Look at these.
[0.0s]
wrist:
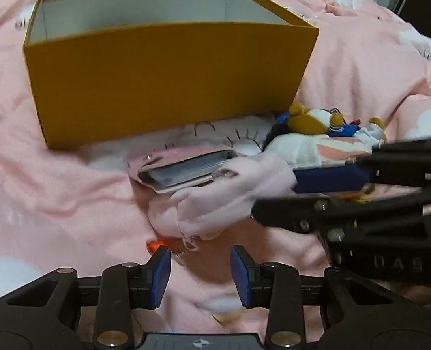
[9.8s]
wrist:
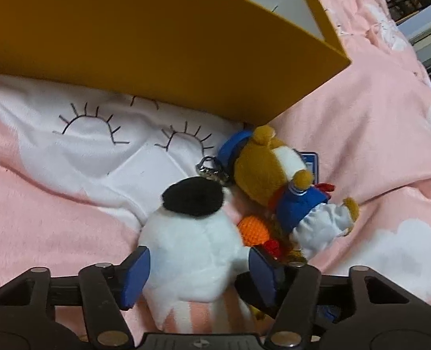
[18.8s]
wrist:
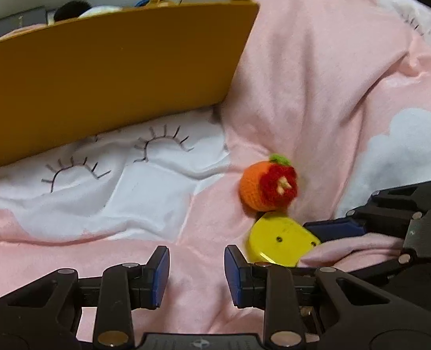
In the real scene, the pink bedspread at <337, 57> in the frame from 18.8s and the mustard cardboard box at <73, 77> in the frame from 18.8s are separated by 22 centimeters, point to point.
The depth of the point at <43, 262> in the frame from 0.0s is 15 centimeters.
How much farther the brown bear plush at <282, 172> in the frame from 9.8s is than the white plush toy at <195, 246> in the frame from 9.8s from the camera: 7 centimeters.
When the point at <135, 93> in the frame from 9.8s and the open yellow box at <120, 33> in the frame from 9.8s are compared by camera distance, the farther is the point at <135, 93> in the frame from 9.8s.
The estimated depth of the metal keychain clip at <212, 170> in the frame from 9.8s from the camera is 26 centimeters.
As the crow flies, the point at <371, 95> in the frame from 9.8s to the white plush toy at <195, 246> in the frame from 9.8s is 26 centimeters.
